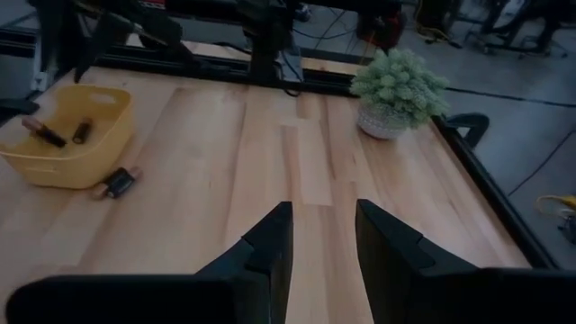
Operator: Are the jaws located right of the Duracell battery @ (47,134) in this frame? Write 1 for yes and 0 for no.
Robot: 1
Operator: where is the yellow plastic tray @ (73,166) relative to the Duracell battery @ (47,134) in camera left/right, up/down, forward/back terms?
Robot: Right: 3.0 inches, down: 1.6 inches, back: 2.2 inches
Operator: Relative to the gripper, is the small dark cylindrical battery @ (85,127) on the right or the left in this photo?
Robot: Left
